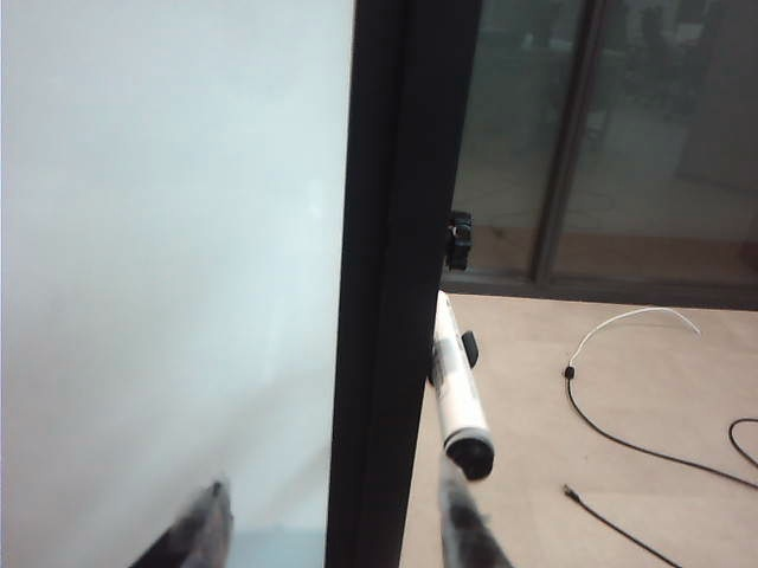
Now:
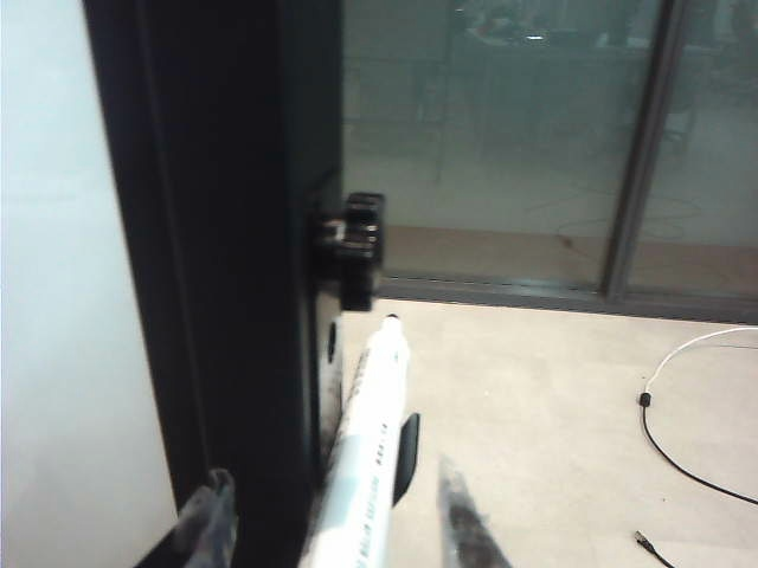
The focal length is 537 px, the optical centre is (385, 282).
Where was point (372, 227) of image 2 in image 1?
[469, 230]
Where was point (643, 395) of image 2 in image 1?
[568, 369]
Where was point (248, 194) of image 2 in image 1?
[430, 216]
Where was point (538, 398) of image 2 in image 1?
[477, 374]
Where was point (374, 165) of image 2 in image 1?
hidden
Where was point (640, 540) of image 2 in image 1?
[567, 492]
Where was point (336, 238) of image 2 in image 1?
[453, 235]
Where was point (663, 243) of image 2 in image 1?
[584, 233]
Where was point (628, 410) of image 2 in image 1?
[555, 382]
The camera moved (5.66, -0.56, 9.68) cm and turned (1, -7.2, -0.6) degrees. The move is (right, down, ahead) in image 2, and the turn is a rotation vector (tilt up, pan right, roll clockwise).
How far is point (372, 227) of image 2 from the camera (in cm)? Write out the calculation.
In image 1: (469, 230)
Lens distortion: small
Without the rotation = (469, 230) rotated by (-1, 7.2, 0.6) degrees = (540, 239)
Disparity in x = 540 - 372 = 168 px
Pixels from centre = 540 - 385 = 155 px
Depth = (focal length * move right - pixels from centre * move ahead) / disparity = (537 * 5.66 - 155 * 9.68) / 168 = (3039.42 - 1500.4) / 168 = 1539.02 / 168 = 9.2 cm
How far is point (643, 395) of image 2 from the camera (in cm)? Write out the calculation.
In image 1: (568, 369)
Lens distortion: small
Without the rotation = (568, 369) rotated by (-1, 7.2, 0.6) degrees = (647, 386)
Disparity in y = 386 - 395 = -9 px, too small to triangulate
Estimated depth ≈ 143.8 cm
